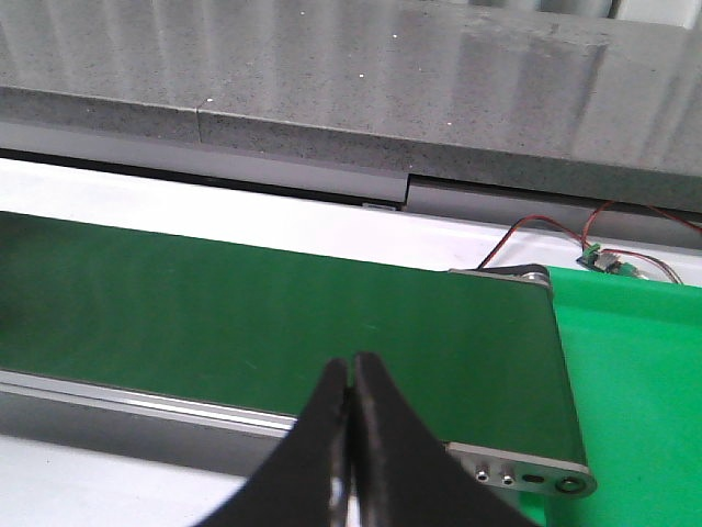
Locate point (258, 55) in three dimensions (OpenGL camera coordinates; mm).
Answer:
(-117, 257, -714)

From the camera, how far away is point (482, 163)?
0.545 meters

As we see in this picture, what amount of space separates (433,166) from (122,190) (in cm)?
34.7

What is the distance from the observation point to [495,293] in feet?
1.320

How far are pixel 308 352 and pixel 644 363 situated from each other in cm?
28.5

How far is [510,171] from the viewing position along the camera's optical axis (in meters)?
0.545

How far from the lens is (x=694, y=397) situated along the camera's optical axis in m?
0.417

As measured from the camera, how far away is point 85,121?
0.587 m

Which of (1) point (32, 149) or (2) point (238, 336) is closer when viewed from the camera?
(2) point (238, 336)

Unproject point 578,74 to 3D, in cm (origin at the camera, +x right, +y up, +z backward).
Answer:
(31.3, 23.9, -73.9)

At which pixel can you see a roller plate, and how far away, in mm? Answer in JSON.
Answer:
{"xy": [527, 474], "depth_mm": 297}

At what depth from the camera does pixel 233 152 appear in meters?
0.595

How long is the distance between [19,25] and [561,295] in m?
0.786

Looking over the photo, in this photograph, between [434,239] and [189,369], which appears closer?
[189,369]

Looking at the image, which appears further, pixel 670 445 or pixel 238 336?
pixel 670 445

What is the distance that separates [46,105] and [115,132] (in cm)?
7.6

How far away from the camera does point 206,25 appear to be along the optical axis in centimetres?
80.3

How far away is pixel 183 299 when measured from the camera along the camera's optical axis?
0.379 m
